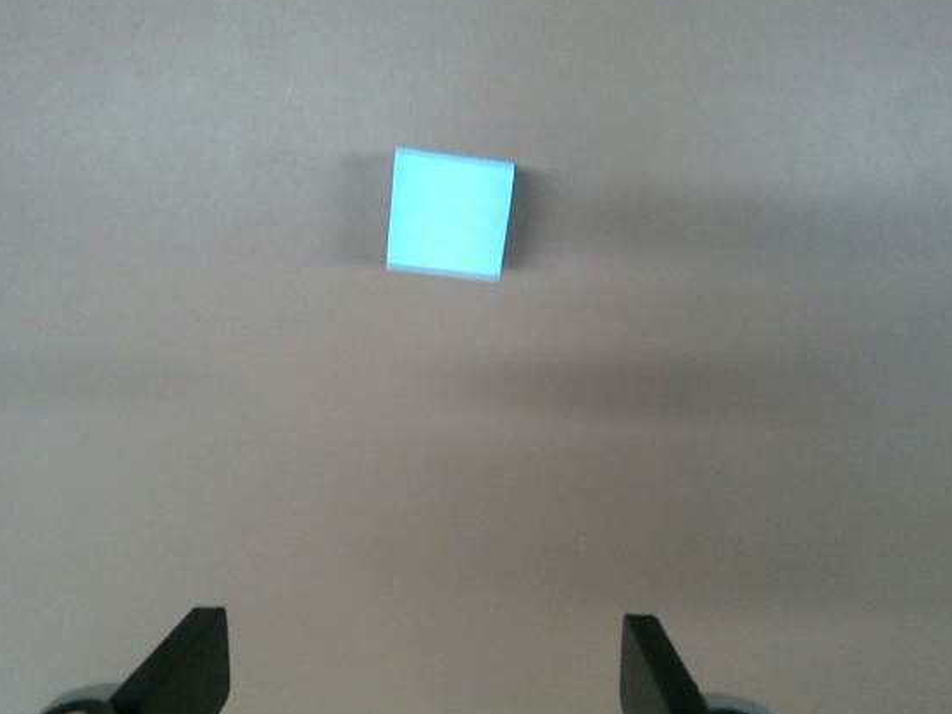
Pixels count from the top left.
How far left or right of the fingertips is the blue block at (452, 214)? 2 millimeters to the right, approximately.
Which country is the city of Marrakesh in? Marrakesh is in Morocco.
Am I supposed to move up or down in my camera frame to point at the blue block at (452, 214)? Up, in the image.
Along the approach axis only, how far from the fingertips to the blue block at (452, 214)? 197 millimeters from the fingertips.
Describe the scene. A single light blue block sits on a plain grey-brown surface, with soft shadows on either side of it. Two black gripper fingers reach in from the bottom edge, spread wide apart. The rest of the surface is empty.
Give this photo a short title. Lone Cube Before the Gripper
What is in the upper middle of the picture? A light blue block
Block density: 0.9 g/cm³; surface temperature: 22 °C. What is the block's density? The block's density is 0.9 g/cm³.
